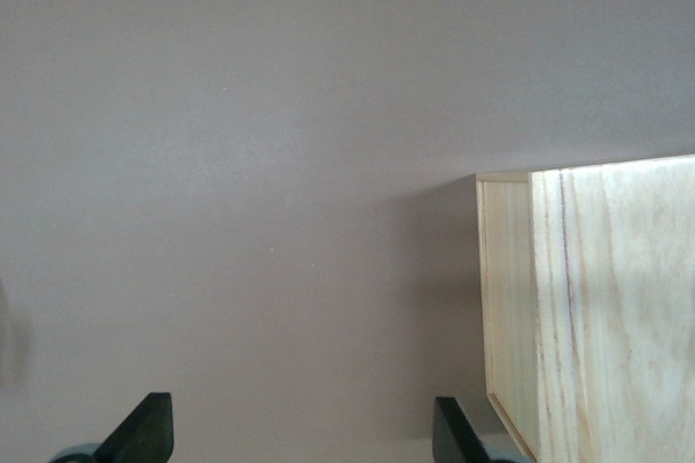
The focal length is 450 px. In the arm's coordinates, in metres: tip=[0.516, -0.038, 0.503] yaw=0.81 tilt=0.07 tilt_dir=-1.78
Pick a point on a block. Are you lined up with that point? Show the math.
Block: pixel (588, 244)
Spot straight below the gripper: (345, 253)
Error right in the image ≈ 0.246 m
Error up in the image ≈ 0.033 m
Image right, in the arm's axes = (cos(yaw), sin(yaw)) = (cos(0.81), sin(0.81)) = (0.689, 0.724)
Image up, in the arm's axes = (-sin(yaw), cos(yaw)) = (-0.724, 0.689)
Move = error right × image right + error up × image up = 0.246 × (0.689, 0.724) + 0.033 × (-0.724, 0.689) = (0.146, 0.201) m
Target = tip + move = (0.516, -0.038) + (0.146, 0.201) = (0.662, 0.163) m
Distance to move = √(0.146² + 0.201²) = 0.248 m
Lined up (within 0.02 m)? 0.248 ≥ 0.02, so no
